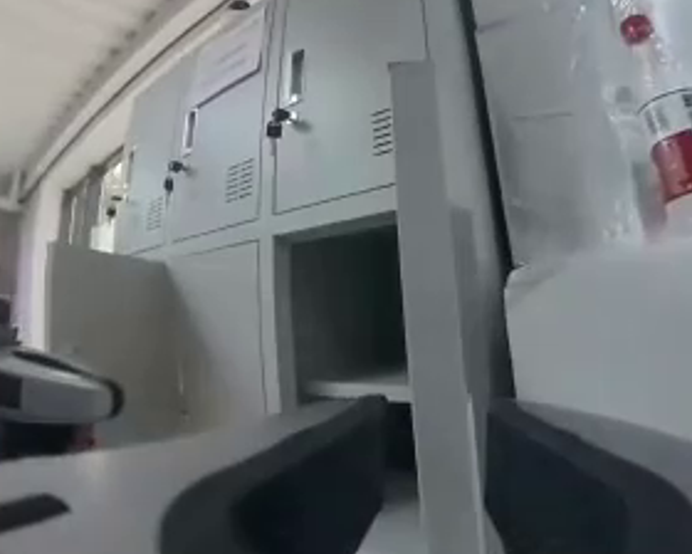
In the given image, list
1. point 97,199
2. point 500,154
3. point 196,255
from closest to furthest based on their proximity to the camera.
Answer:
point 500,154 < point 196,255 < point 97,199

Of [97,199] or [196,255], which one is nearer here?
[196,255]

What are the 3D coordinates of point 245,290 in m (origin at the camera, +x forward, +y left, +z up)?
(0.569, 0.149, -0.021)

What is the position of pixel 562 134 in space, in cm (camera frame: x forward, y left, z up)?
(36.0, -24.6, 16.2)

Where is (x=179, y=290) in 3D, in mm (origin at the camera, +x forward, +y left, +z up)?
(691, 307, -29)

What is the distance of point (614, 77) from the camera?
31.9 centimetres

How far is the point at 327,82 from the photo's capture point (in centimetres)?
49.1

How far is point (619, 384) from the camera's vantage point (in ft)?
0.74

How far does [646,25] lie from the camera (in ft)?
0.75

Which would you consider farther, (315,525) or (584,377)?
(584,377)

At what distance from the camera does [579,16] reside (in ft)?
1.11

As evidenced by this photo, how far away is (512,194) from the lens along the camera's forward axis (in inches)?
15.61

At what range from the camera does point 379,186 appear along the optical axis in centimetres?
42.9

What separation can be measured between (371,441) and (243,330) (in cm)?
49.2

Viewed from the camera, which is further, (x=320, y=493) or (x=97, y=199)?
(x=97, y=199)

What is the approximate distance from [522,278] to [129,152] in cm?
99.7

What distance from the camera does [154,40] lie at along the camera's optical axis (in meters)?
1.78

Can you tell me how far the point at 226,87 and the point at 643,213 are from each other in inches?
27.57

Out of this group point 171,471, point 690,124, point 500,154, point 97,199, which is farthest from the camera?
point 97,199

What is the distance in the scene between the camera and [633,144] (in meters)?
0.31

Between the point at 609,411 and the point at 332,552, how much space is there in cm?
24.1

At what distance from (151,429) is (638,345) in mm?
748

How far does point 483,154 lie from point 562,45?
18.0 cm
